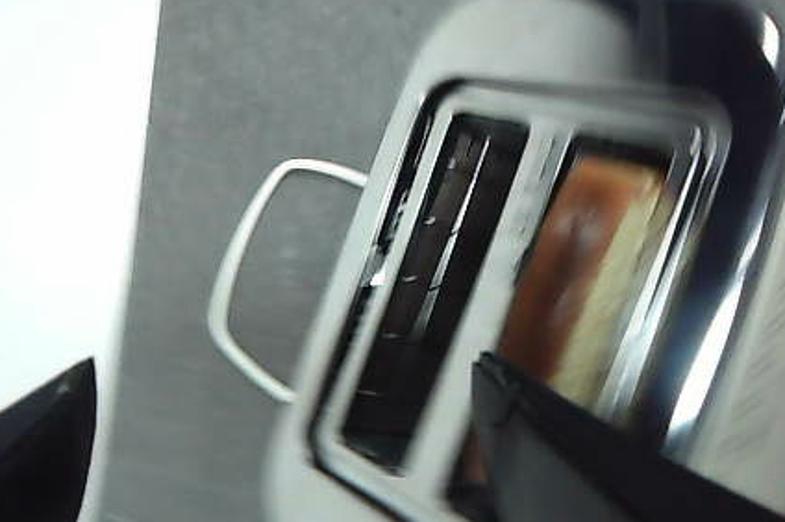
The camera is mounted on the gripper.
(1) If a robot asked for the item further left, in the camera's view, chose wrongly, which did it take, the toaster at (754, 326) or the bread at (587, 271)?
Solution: the toaster
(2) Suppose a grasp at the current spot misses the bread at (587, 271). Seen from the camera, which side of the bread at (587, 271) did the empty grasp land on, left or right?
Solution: left
